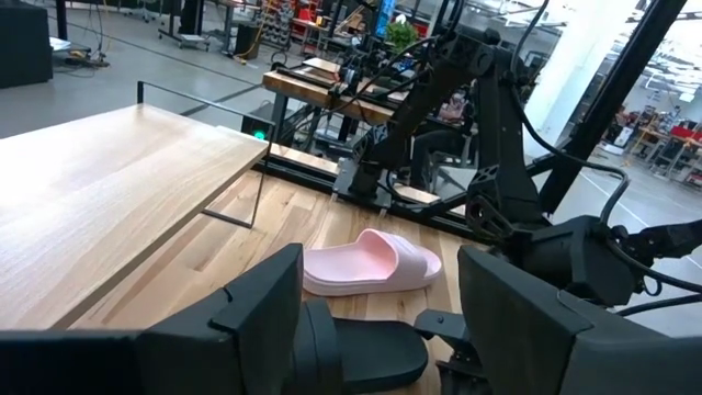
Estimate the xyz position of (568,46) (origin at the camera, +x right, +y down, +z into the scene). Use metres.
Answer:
(2.383, -1.704, 3.895)

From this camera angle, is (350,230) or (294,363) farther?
(350,230)

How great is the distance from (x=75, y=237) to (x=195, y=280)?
0.210 m

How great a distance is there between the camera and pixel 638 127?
4.646m

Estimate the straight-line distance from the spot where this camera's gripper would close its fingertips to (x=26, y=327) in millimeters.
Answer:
211

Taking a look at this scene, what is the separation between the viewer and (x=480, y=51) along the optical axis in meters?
0.489

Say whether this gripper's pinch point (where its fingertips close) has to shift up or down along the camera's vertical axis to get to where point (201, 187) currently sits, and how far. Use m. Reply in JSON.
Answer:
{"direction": "up", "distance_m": 0.033}

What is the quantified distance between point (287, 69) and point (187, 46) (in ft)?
13.340

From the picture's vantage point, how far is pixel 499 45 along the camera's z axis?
0.521 metres

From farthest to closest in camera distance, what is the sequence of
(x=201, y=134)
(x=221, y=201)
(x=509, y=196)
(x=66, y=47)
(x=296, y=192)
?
1. (x=66, y=47)
2. (x=296, y=192)
3. (x=221, y=201)
4. (x=201, y=134)
5. (x=509, y=196)

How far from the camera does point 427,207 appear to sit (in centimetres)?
77.4

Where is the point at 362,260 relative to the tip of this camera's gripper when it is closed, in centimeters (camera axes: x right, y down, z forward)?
(0.4, 7.3, 44.0)

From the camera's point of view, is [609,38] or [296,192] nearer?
[296,192]

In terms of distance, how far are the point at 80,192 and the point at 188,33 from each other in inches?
228.85

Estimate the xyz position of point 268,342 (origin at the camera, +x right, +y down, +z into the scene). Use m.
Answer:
(-0.018, 0.030, 0.074)

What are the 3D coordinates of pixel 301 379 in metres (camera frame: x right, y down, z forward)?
(-0.049, 0.168, 0.333)

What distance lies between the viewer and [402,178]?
0.899 meters

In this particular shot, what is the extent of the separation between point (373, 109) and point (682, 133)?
4.946m

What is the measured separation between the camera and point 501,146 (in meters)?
0.434

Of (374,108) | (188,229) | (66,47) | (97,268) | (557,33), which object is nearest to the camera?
(97,268)

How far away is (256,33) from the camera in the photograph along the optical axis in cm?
501.2

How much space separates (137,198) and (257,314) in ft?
1.024

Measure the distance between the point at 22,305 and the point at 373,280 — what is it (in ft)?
1.263

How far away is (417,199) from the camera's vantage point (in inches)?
33.17

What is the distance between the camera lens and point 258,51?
5.093 m

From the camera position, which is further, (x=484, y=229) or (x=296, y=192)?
(x=296, y=192)

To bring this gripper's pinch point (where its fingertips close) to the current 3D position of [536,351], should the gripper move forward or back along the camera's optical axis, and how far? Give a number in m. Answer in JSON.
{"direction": "back", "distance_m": 0.043}
